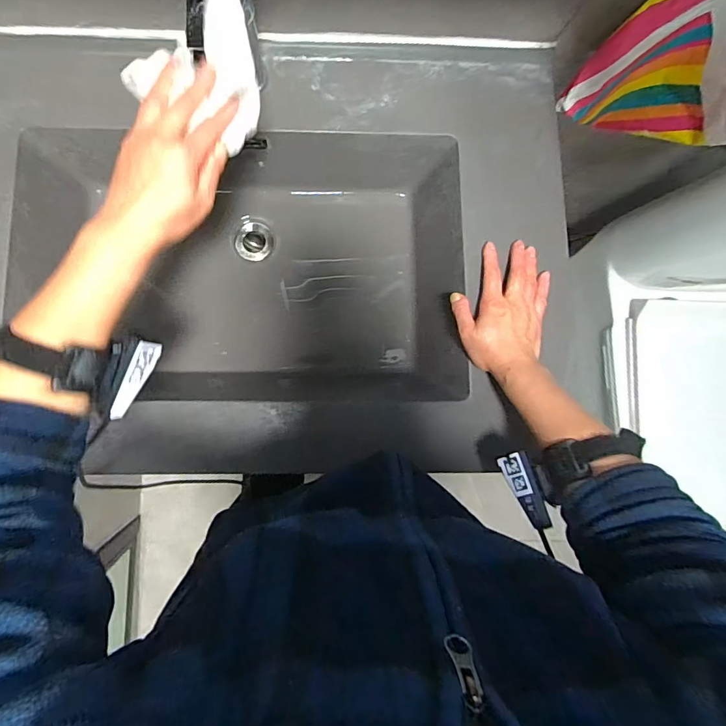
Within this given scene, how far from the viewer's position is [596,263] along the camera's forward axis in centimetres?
113.0

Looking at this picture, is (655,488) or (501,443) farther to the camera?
(501,443)

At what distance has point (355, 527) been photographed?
0.929 ft

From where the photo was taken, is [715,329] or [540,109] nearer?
[540,109]

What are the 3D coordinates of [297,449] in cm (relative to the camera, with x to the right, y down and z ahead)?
(-7.7, 9.4, 50.0)

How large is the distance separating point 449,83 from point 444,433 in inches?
16.94

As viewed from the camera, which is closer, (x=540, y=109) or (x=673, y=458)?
(x=540, y=109)

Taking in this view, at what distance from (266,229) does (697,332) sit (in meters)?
1.086

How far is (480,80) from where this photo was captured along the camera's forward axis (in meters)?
0.522

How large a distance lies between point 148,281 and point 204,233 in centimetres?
10.3

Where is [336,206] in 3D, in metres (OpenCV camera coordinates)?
(-0.041, -0.231, 0.611)

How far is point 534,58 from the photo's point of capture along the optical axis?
0.541 metres

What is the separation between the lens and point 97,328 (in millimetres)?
289

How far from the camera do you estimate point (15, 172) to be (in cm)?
44.3

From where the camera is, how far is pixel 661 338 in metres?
1.247

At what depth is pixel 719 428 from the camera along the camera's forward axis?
1.313 metres

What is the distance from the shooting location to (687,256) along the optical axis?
91.9 cm

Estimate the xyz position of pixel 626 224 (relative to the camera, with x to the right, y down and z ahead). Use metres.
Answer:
(0.600, -0.327, 1.035)

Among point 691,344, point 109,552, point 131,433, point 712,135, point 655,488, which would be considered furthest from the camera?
point 691,344

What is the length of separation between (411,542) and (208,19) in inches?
15.48

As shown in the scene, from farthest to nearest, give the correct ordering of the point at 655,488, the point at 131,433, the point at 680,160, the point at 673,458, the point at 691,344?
the point at 673,458 → the point at 691,344 → the point at 680,160 → the point at 131,433 → the point at 655,488

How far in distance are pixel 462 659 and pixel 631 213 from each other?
1.103m
